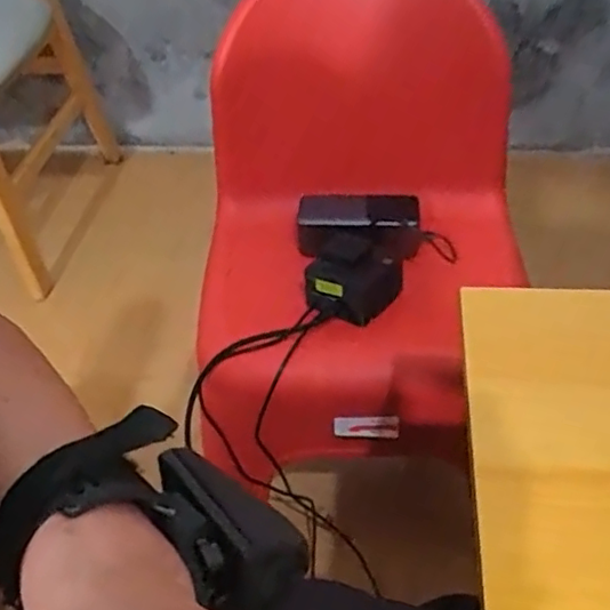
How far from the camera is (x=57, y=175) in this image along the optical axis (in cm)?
147.8

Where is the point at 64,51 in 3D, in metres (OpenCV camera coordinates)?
(-0.416, -0.437, 1.232)

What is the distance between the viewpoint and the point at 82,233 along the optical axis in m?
1.447

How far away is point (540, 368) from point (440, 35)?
47.8 centimetres

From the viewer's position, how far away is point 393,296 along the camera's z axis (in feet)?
2.229

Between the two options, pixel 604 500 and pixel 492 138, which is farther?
pixel 492 138

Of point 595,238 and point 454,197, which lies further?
point 595,238

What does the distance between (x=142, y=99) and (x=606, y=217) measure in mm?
920

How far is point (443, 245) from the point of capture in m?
0.729

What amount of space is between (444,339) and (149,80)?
96.9 cm

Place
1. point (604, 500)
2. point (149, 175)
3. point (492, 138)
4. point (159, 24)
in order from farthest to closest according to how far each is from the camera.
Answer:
point (149, 175), point (159, 24), point (492, 138), point (604, 500)

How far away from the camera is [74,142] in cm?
148.4

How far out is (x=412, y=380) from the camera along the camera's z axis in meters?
0.639

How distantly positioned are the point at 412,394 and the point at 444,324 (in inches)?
2.87

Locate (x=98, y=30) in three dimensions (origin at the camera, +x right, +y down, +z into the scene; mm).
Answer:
(-383, -510, 1322)

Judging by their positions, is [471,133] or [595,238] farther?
[595,238]

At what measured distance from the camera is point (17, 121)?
142.4 cm

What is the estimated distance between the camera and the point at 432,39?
2.489 ft

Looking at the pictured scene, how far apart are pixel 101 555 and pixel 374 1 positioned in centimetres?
69.8

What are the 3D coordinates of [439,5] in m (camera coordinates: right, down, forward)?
(0.136, -0.304, 0.718)

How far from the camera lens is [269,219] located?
793 millimetres

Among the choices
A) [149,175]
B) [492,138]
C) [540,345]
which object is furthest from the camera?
[149,175]

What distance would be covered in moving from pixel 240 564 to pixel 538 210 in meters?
1.247
